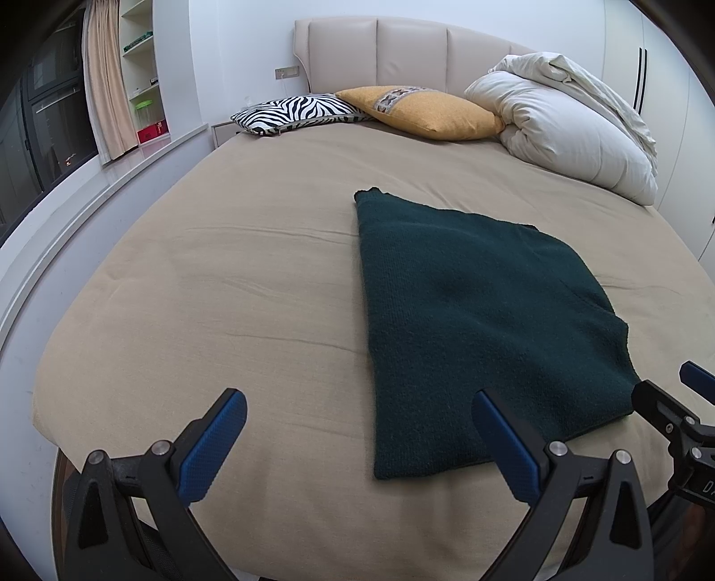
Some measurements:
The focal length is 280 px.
**depth check: the spot at pixel column 437, row 508 beyond the point located at column 223, row 286? (yes/no)**
no

**For this image, is the mustard-yellow cushion located at column 425, row 111 less than 72 cm away from the camera? (yes/no)**
yes

**Which is closer to the camera if you compare the point located at column 483, row 322 and the zebra-striped pillow located at column 299, row 114?**
the point located at column 483, row 322

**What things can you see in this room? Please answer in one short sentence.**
I can see a bed with pillows, a white quilt and a dark green cloth, plus a window, a curtain, shelves, white cupboards and black gripper fingers.

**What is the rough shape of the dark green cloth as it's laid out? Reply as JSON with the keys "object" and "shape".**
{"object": "dark green cloth", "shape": "roughly rectangular"}

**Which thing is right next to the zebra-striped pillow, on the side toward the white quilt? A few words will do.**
the mustard-yellow pillow

